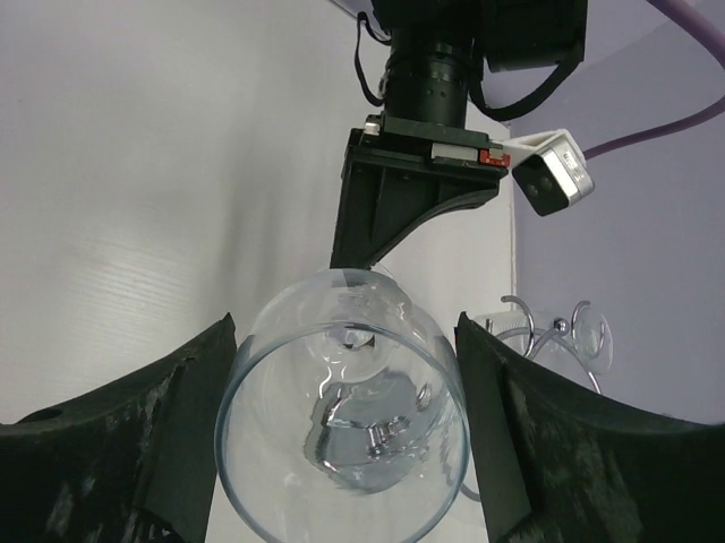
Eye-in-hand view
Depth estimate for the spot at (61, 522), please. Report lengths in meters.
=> Approximately 0.064 m
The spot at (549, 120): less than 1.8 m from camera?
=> Yep
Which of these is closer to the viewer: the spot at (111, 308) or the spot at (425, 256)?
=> The spot at (111, 308)
